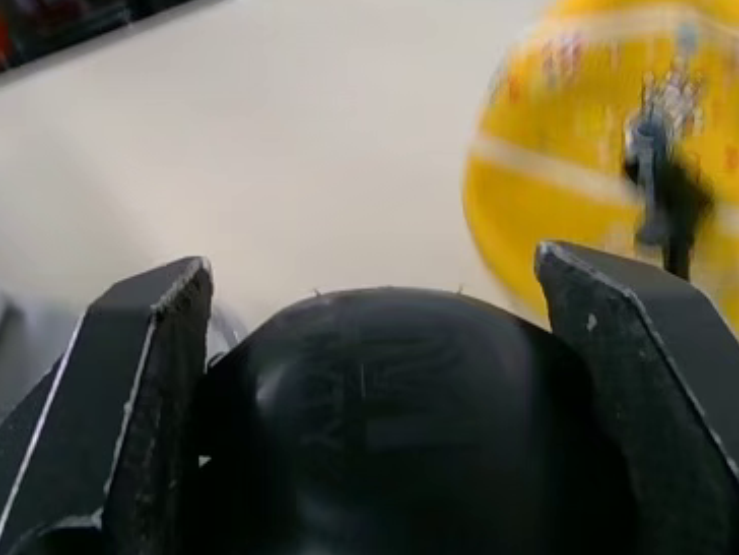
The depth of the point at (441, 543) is 68 mm.
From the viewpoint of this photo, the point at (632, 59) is 285 mm away.
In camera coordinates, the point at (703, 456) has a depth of 64 mm.
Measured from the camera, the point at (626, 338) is 76 mm away.
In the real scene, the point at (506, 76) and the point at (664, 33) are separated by 56 mm, point to point.
